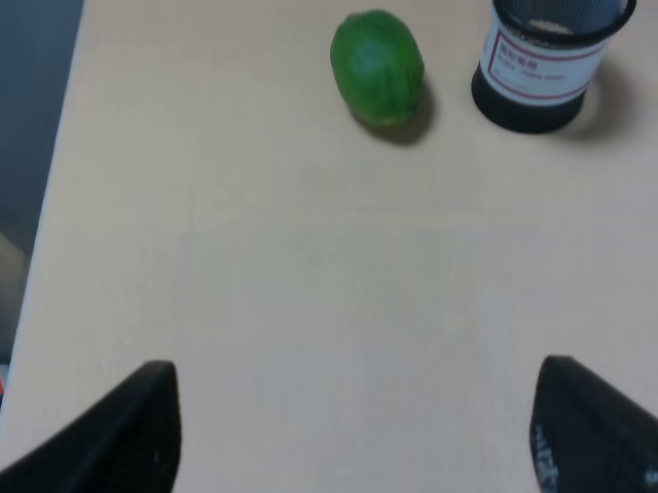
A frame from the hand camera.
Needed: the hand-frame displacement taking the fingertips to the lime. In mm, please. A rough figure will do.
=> right by 25 millimeters / up by 29 millimeters / forward by 295 millimeters
